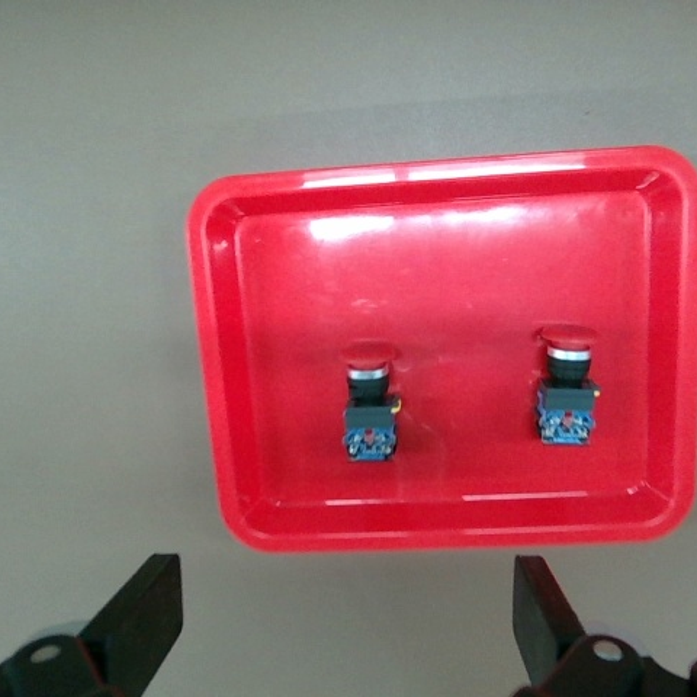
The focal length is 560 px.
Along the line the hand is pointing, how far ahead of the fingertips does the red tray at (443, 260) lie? roughly 23.4 cm
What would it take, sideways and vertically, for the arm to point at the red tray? 5.0 cm to the right, then 10.7 cm up
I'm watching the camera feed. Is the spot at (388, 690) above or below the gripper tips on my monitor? below
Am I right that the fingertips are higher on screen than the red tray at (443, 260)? no
